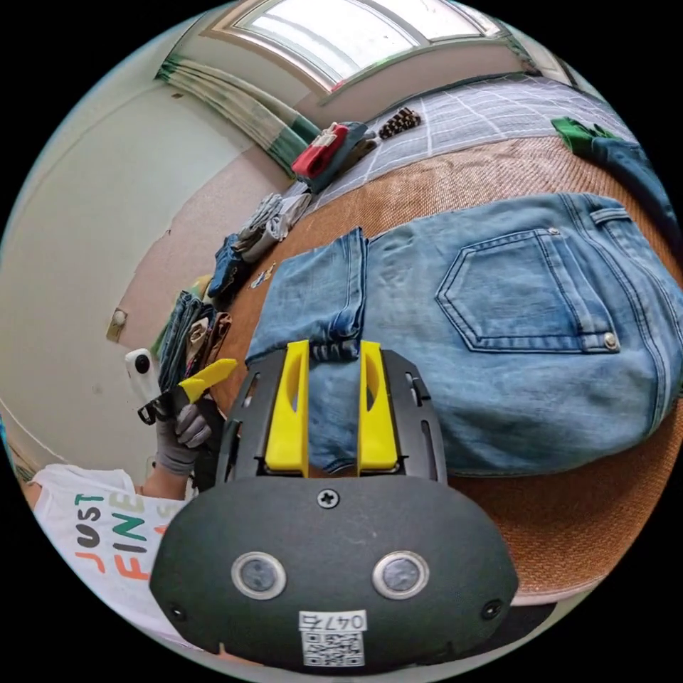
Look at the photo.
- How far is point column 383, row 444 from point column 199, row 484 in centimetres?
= 71.3
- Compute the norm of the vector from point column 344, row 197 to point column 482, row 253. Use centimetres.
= 50.7
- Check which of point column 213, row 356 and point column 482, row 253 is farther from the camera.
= point column 213, row 356
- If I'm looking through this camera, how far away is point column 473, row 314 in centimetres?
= 15.9
